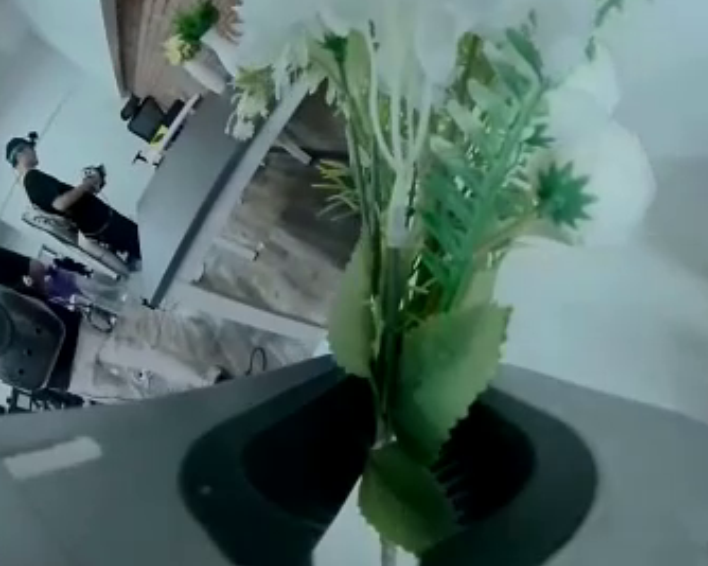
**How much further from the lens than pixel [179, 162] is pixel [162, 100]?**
My estimate is 1.69 metres.

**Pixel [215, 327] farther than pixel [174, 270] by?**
Around 1.51 metres deeper.

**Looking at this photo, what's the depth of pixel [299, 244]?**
Depth: 1.90 metres.

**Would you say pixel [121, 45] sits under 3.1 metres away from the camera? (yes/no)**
Yes.

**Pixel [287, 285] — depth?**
Its depth is about 1.87 metres.

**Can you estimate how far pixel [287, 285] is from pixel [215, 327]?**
That's roughly 0.75 metres.

